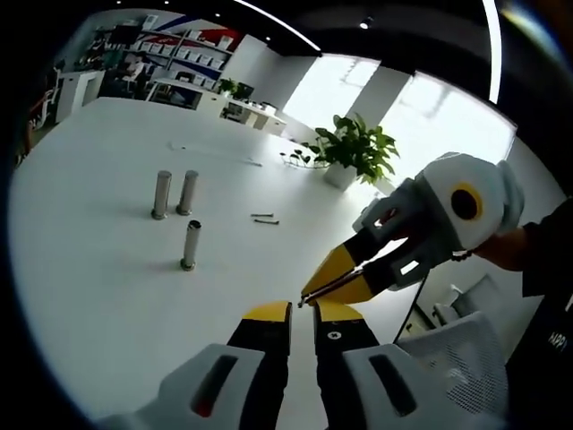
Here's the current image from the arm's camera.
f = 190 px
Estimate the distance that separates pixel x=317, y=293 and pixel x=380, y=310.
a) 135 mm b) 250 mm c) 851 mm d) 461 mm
b) 250 mm
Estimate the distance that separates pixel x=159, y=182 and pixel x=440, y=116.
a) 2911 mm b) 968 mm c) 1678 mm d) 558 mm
a) 2911 mm
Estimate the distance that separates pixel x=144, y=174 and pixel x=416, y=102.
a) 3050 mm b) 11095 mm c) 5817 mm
a) 3050 mm
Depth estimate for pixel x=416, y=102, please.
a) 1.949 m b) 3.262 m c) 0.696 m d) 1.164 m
a) 1.949 m
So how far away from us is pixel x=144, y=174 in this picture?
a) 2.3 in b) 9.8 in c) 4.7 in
b) 9.8 in
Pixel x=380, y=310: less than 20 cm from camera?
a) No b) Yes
a) No
